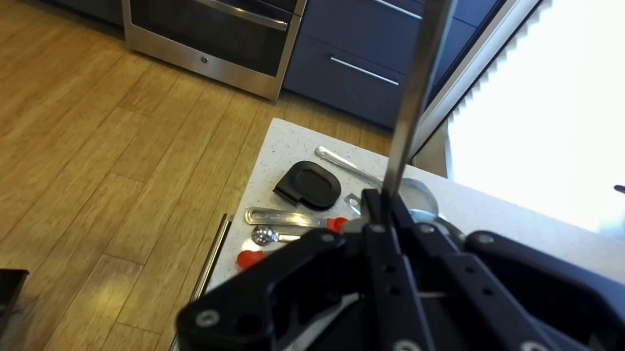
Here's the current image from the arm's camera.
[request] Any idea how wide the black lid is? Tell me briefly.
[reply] roughly 6.3 cm
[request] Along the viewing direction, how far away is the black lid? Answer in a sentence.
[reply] It's about 39.9 cm away.
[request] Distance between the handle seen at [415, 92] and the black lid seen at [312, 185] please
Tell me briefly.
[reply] Somewhere around 28.5 cm.
